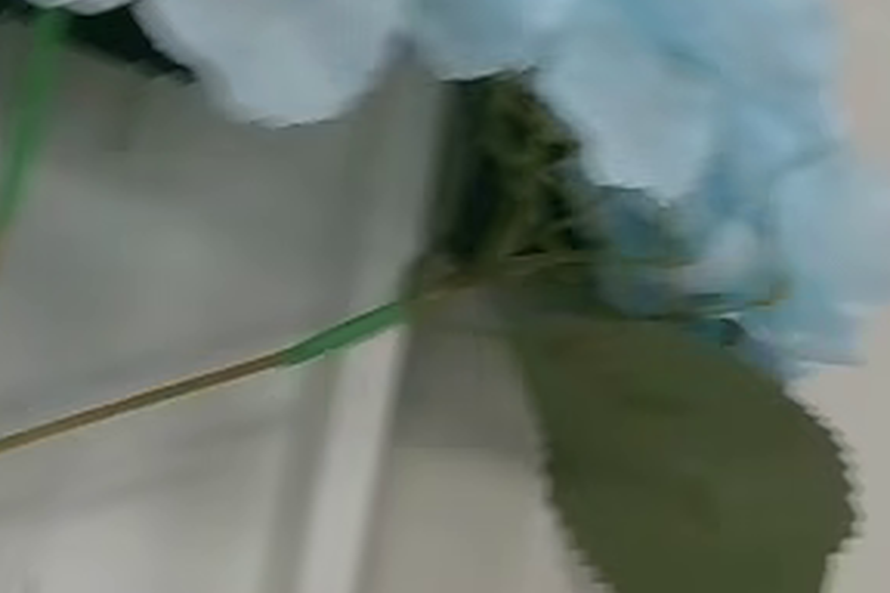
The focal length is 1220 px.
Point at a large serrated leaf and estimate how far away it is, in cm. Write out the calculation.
Location: (687, 486)
Edges: (529, 390), (826, 568)
Apparent size = sqrt((826 - 529)^2 + (568 - 390)^2) = 346 px
True size: about 8.8 cm
Depth = focal length * true size / apparent size = 1220 * 8.8 / 346 = 31.0 cm
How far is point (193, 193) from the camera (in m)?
0.291
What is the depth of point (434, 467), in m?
0.325
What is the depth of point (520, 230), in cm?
28.2
